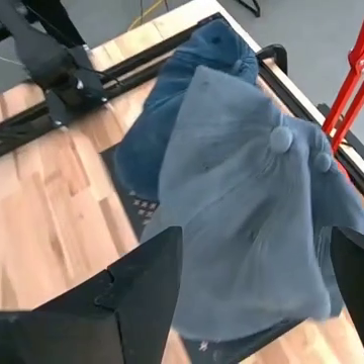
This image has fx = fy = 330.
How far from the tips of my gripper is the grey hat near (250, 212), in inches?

4.7 inches from the fingertips.

